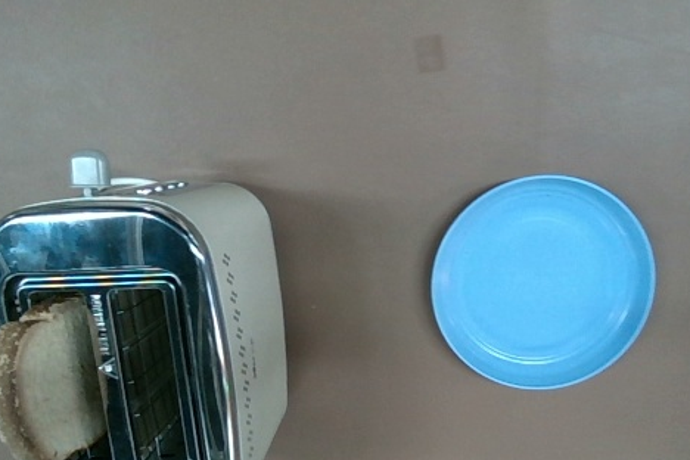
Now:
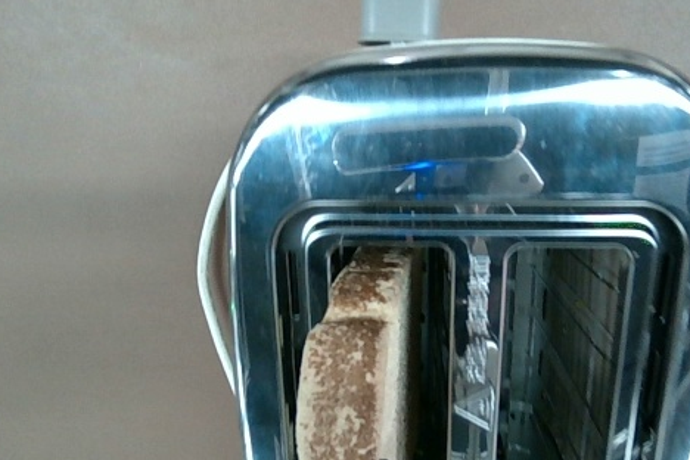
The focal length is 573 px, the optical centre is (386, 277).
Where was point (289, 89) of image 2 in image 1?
[2, 221]
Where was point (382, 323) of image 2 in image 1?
[38, 321]
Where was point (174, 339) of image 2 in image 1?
hidden
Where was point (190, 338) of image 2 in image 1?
hidden
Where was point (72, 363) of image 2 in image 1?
out of view
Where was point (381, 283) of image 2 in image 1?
[52, 308]
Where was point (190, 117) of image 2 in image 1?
hidden
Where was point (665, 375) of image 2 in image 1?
[191, 347]
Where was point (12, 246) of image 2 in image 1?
out of view
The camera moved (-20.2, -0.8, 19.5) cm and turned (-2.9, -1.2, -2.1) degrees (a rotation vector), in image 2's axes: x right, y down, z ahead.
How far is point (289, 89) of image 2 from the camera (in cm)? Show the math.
Match in image 1: (2, 221)
Lens distortion: small
With the camera's turn undone = (2, 221) rotated by (2.9, 1.2, 2.1) degrees = (19, 179)
Parallax in x = 19 - 289 = -270 px
Pixels from centre = 19 - 386 = -367 px
Depth = (focal length × move right - pixels from centre × move ahead) / parallax = (573 × (-20.2) - (-367) × 19.5) / (-270) = (-11574.6 - (-7156.5)) / (-270) = -4418.1 / (-270) = 16.4 cm
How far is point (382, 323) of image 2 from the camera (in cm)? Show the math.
Match in image 1: (38, 321)
Lens distortion: small
With the camera's turn undone = (38, 321) rotated by (2.9, 1.2, 2.1) degrees = (54, 279)
Parallax in x = 54 - 382 = -328 px
Pixels from centre = 54 - 386 = -332 px
Depth = (focal length × move right - pixels from centre × move ahead) / parallax = (573 × (-20.2) - (-332) × 19.5) / (-328) = (-11574.6 - (-6474)) / (-328) = -5100.6 / (-328) = 15.6 cm
